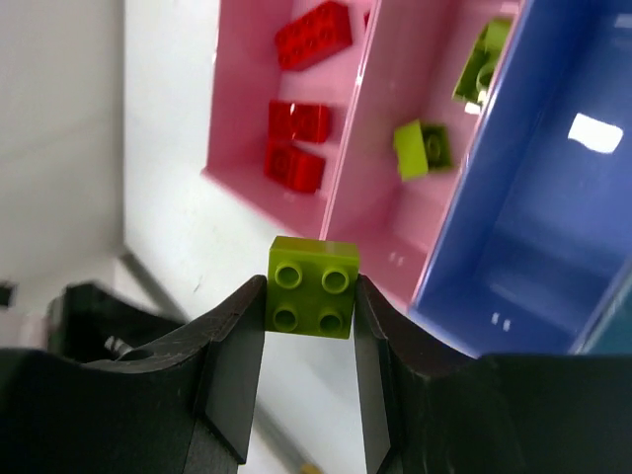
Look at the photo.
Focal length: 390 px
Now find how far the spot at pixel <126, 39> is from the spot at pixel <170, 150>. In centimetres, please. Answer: 19.6
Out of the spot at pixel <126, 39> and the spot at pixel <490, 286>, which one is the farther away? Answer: spot at pixel <126, 39>
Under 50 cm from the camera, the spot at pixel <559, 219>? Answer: Yes
